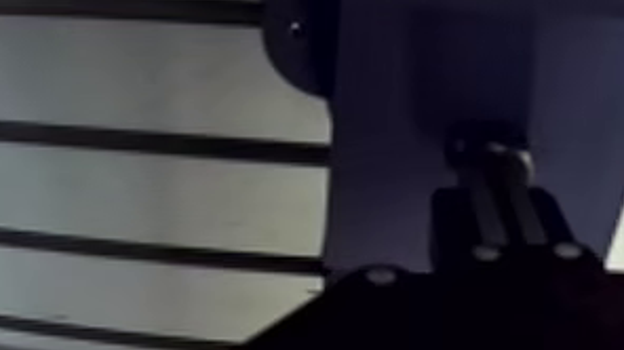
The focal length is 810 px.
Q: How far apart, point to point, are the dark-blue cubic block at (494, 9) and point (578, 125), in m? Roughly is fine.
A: 0.04 m
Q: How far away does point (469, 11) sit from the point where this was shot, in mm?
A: 164 mm
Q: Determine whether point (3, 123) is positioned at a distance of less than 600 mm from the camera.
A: yep
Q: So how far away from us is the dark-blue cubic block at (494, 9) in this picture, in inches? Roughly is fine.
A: 6 in
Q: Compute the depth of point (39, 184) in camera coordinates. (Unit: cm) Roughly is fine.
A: 29 cm
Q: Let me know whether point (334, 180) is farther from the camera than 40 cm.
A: nope
